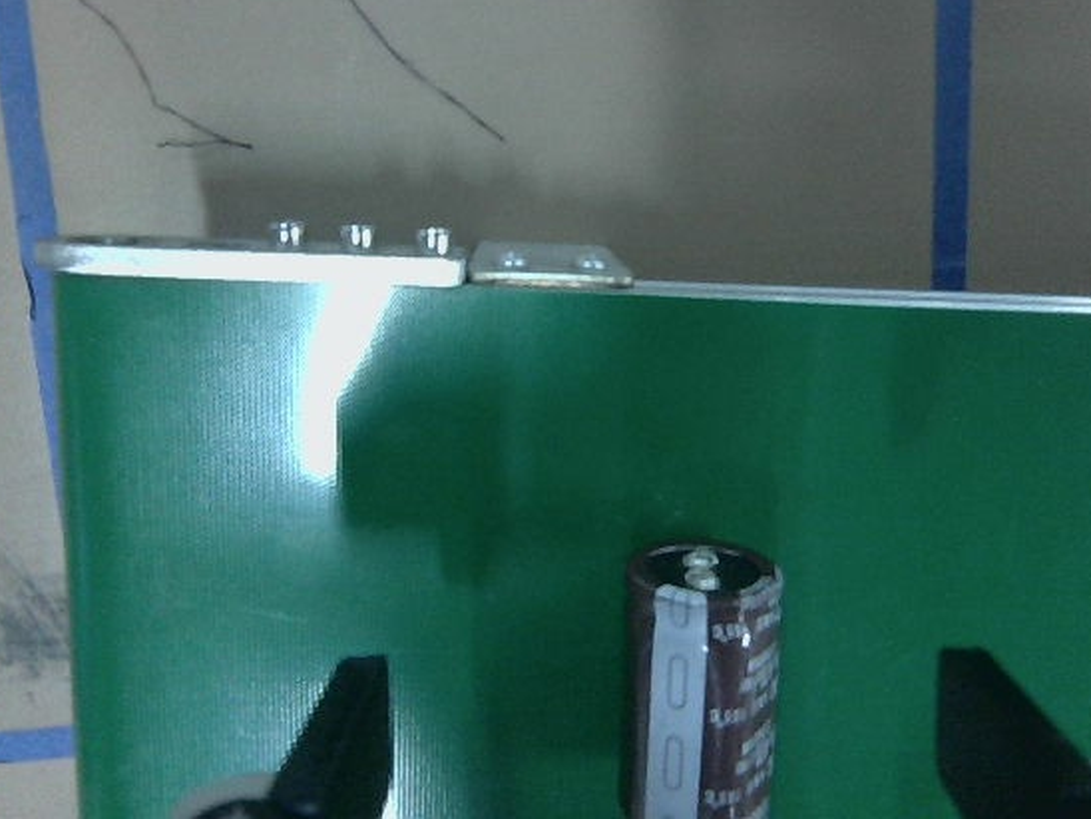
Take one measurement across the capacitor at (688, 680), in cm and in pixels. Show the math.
Actual size ≈ 2.8 cm
Edges: (631, 679), (777, 682)
Size in the image = √((777 − 631)² + (682 − 679)²) = 146 px
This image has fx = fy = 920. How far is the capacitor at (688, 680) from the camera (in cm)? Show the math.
Depth = focal length × actual size / size in the image = 920 × 2.8 / 146 = 17.6 cm
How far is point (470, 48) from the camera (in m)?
0.24
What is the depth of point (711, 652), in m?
0.17
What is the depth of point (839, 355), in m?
0.19
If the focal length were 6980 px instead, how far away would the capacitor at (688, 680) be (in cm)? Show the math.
Depth = focal length × actual size / size in the image = 6980 × 2.8 / 146 = 133.9 cm
